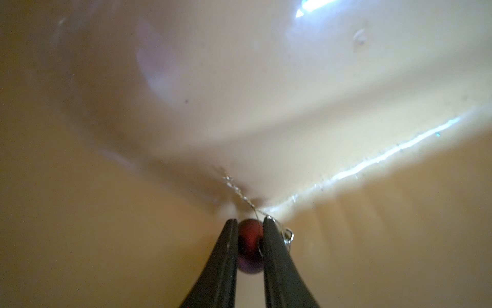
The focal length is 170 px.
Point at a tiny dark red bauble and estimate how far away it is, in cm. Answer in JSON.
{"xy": [250, 228], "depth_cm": 8.4}
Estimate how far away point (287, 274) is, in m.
0.062
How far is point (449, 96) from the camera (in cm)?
10.4
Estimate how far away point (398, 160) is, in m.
0.117
